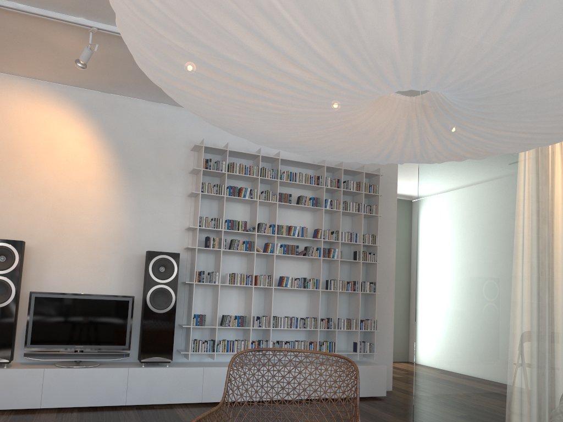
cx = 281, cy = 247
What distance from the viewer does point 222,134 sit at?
4915 mm

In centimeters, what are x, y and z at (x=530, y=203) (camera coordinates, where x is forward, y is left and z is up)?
(226, -116, 20)

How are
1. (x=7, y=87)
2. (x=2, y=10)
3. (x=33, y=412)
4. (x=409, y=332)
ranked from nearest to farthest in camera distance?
(x=2, y=10) → (x=33, y=412) → (x=7, y=87) → (x=409, y=332)

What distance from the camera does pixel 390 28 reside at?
2.74ft

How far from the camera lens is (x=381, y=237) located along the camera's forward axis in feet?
18.2

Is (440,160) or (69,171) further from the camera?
(69,171)

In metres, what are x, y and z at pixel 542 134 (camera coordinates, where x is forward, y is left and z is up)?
(1.30, -0.70, 0.30)

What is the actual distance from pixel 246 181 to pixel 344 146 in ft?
11.7

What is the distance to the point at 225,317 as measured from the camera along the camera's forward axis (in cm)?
457

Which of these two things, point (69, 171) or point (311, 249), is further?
point (311, 249)

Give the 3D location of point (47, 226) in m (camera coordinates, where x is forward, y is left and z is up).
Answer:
(4.25, 2.05, 0.19)

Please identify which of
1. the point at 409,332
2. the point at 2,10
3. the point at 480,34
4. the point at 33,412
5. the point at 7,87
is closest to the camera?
the point at 480,34

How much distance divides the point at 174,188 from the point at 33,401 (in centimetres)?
218

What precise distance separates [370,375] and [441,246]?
98.7 inches

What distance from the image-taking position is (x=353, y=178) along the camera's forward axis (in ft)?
17.9

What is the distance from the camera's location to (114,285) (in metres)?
4.42

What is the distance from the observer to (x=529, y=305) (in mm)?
2214

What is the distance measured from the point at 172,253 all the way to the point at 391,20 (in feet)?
12.2

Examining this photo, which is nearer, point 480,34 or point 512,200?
point 480,34

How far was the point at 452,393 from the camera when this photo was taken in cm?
262

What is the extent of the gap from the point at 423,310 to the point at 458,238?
0.50 meters

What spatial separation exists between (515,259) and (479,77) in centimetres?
156

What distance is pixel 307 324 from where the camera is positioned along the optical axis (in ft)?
16.0
